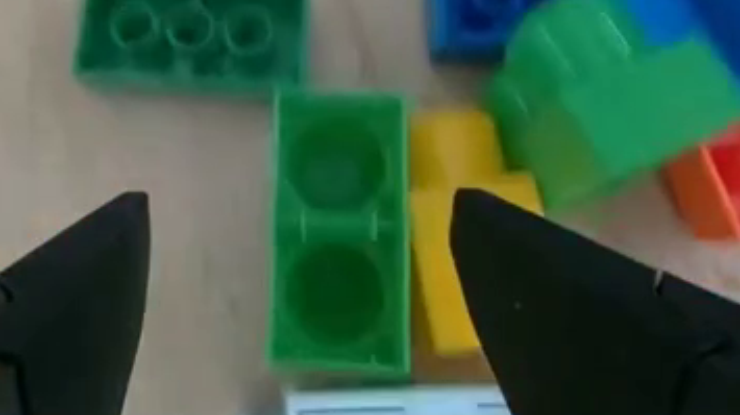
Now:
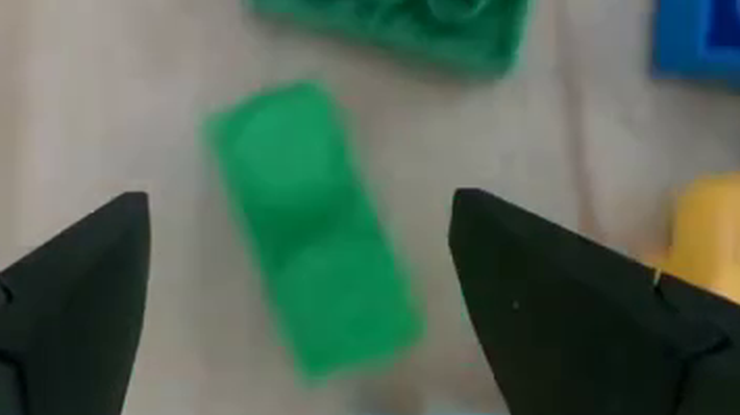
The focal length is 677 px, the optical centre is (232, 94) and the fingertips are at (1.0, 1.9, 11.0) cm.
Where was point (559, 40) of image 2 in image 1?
[356, 52]
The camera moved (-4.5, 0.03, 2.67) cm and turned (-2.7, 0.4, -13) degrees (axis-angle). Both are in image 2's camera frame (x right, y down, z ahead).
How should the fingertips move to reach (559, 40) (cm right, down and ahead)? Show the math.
In image 1: (356, 52)
Lens distortion: small
Without the rotation = (356, 52) rotated by (2.7, -0.4, 13) degrees = (361, 49)
Parallax in x = 361 - 559 = -198 px
Pixels from centre = 361 - 232 = 129 px
Depth = (focal length * move right - pixels from centre * move ahead) / parallax = (677 * (-4.5) - 129 * 2.67) / (-198) = (-3046.5 - 344.43) / (-198) = -3390.93 / (-198) = 17.1 cm
Right of the camera = (x - centre x) * depth / focal length = (559 - 232) * 17.1 / 677 = 8.3 cm
Down from the camera = (y - centre y) * depth / focal length = (40 - 94) * 17.1 / 677 = -1.4 cm
From the fingertips = (right, down, depth) - fingertips = (8.3, -1.4, 17.1) - (1.0, 1.9, 11.0) = (7.3, -3.3, 6.1) cm
Would the fingertips close on that exact spot? no
